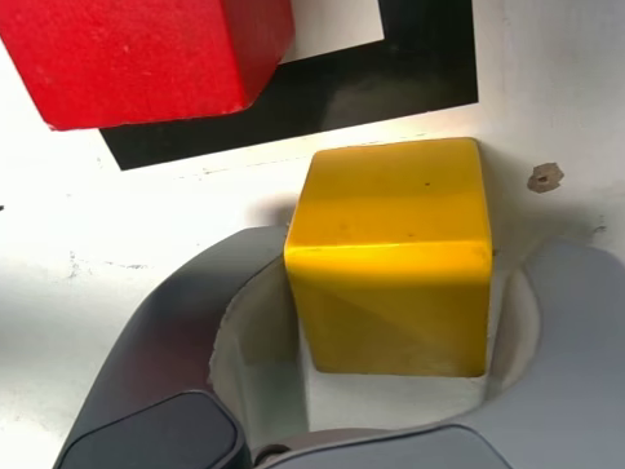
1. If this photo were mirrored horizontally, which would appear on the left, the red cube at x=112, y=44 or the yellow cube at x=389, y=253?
The yellow cube
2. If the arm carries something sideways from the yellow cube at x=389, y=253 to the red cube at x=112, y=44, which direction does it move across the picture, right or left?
Left
